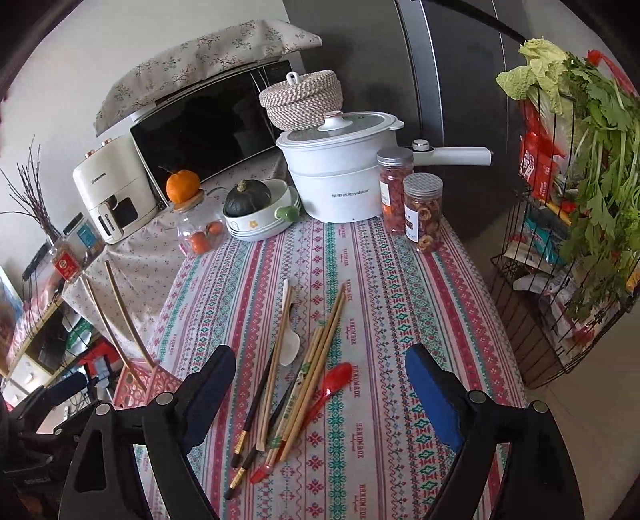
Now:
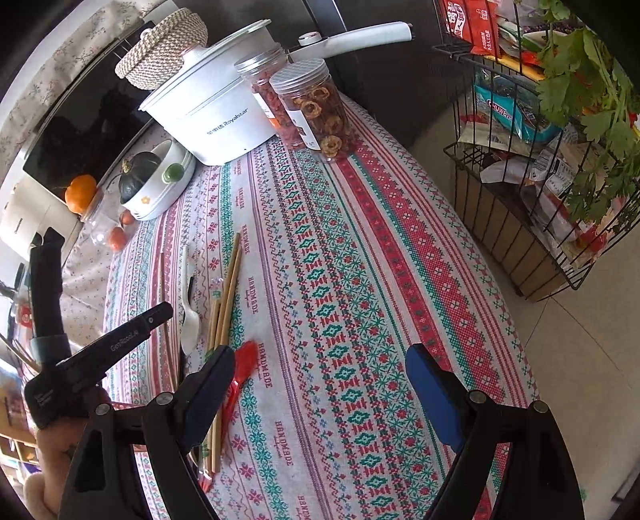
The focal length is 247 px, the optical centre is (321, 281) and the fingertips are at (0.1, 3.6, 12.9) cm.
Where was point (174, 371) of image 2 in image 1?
[257, 374]
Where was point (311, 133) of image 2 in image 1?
[416, 230]
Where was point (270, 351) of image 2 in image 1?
[362, 372]
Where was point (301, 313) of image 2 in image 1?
[390, 351]
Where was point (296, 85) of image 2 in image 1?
[423, 195]
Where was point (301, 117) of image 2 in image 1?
[415, 216]
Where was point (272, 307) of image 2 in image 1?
[369, 342]
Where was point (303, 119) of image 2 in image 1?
[416, 219]
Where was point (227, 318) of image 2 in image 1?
[328, 343]
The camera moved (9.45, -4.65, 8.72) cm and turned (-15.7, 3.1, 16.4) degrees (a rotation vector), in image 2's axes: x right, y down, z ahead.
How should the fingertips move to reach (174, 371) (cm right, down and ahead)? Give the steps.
Same point in image 1: (257, 374)
Lens distortion: too large to triangulate
Depth ≈ 23.6 cm
Right of the camera ≈ -17.2 cm
Down from the camera ≈ 10.5 cm
From the fingertips = (right, down, depth) − fingertips = (-17.2, 10.5, 23.6) − (0.1, 3.6, 12.9) = (-17.3, 6.9, 10.7) cm
Would closing now pinch that exact spot? no
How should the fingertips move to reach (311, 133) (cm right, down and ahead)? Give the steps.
Same point in image 1: (416, 230)
Lens distortion: too large to triangulate
Depth ≈ 22.4 cm
Right of the camera ≈ -1.1 cm
Down from the camera ≈ -15.4 cm
From the fingertips = (right, down, depth) − fingertips = (-1.1, -15.4, 22.4) − (0.1, 3.6, 12.9) = (-1.2, -19.0, 9.5) cm
Would closing now pinch that exact spot? no
